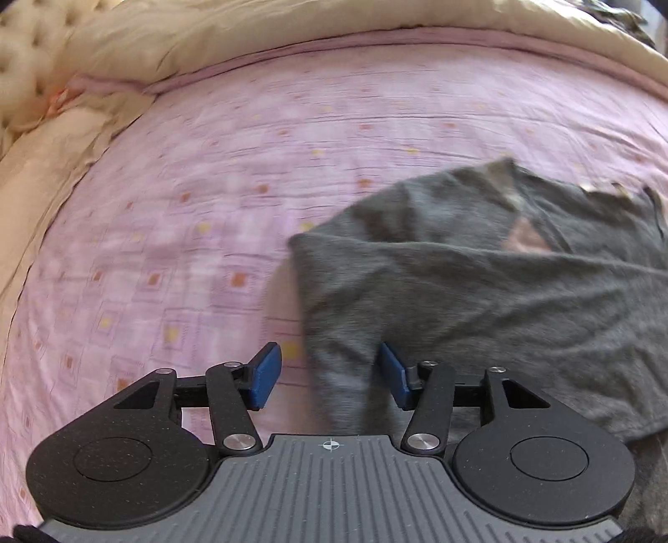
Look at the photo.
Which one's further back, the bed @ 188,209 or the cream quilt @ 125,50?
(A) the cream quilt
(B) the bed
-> A
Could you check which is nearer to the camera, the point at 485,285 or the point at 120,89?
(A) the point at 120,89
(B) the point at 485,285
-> B
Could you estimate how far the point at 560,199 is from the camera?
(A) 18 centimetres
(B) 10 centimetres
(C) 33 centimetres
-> A
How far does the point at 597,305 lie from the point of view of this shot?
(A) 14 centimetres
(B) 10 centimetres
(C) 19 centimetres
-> A
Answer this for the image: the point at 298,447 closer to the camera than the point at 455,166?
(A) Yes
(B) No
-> A
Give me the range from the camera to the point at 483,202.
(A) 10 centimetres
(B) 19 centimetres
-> B
